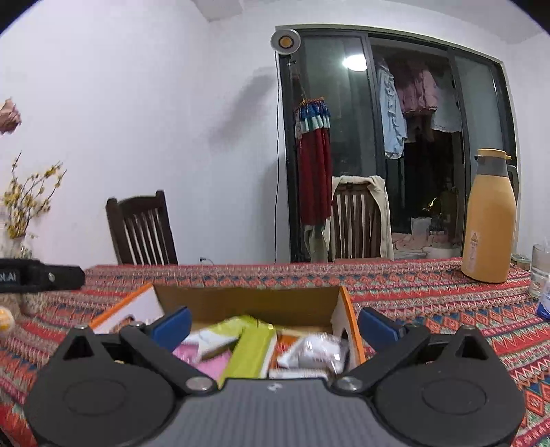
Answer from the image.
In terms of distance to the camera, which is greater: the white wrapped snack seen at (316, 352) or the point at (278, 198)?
the point at (278, 198)
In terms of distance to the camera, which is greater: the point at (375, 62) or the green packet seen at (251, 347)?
the point at (375, 62)
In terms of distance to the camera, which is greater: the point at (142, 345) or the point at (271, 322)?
the point at (271, 322)
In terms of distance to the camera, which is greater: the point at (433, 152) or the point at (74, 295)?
the point at (433, 152)
